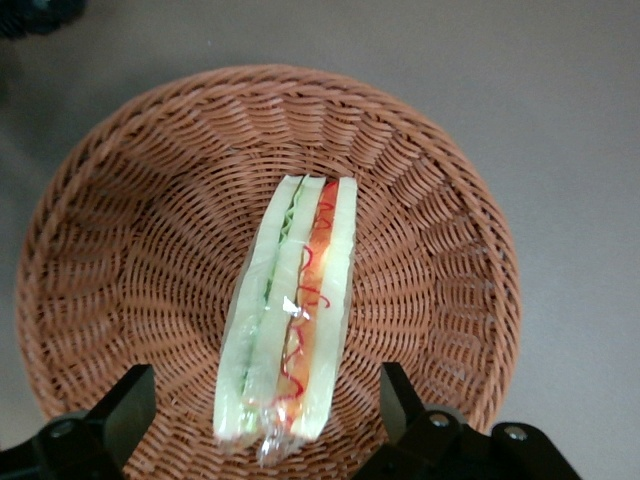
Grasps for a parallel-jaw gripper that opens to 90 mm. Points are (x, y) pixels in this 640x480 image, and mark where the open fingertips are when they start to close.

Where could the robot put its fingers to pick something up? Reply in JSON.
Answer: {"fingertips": [[196, 335], [363, 360]]}

